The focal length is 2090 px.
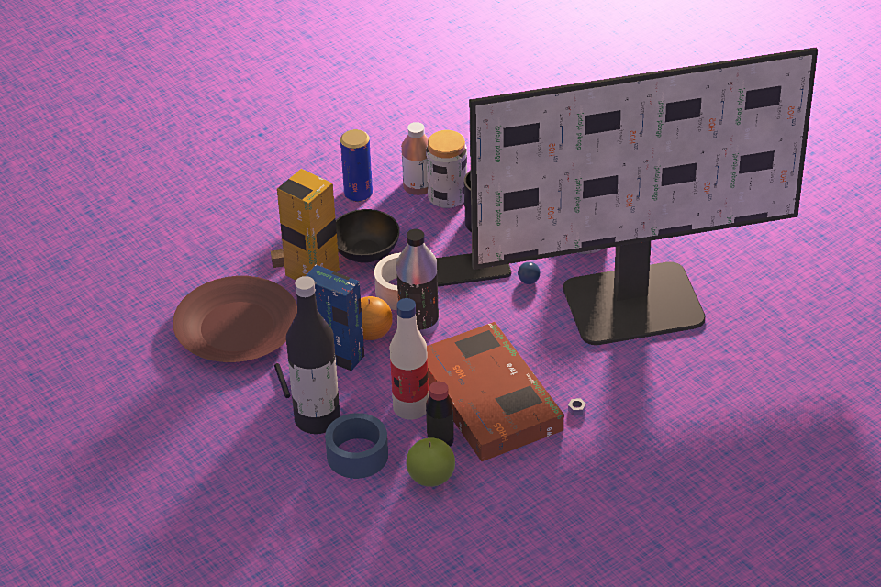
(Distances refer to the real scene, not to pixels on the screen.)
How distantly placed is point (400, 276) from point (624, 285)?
39.6 centimetres

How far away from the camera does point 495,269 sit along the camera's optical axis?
3690mm

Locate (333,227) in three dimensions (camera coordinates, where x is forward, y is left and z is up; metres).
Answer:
(3.634, 0.186, 0.116)

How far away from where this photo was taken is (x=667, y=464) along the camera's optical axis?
3.349m

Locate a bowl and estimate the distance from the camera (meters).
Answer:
(366, 235), 3.769 meters

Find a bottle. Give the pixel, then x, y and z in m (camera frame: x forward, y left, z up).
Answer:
(408,364), at (3.350, 0.051, -0.114)

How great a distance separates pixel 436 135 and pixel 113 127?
67.5cm

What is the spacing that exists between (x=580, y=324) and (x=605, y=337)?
53 millimetres

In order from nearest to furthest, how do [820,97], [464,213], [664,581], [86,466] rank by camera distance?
[664,581] → [86,466] → [464,213] → [820,97]

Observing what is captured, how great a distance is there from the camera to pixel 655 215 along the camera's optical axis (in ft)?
11.453

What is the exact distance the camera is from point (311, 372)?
332.1cm

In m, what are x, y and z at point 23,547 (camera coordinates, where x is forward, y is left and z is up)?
(3.254, 0.650, -0.396)

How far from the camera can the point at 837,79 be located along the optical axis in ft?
13.407

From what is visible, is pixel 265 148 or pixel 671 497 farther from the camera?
pixel 265 148

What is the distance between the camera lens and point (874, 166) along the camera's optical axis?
153.04 inches

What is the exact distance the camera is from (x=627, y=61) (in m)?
4.145

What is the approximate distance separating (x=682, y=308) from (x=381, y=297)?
521 mm

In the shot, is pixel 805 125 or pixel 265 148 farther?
pixel 265 148

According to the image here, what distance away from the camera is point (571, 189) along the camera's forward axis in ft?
11.192
